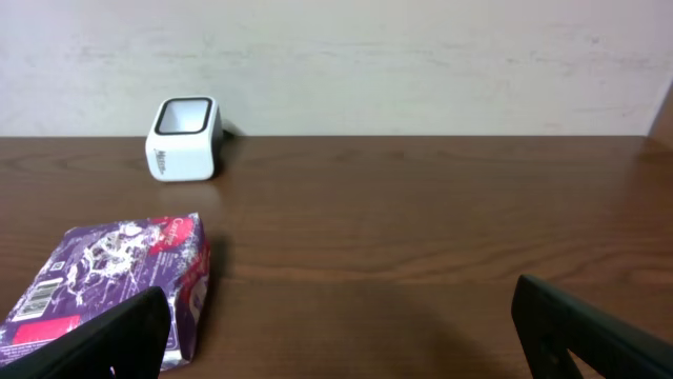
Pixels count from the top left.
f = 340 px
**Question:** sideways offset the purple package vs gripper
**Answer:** Left by 0.174 m.

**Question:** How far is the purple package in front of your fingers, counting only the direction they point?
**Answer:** 0.149 m.

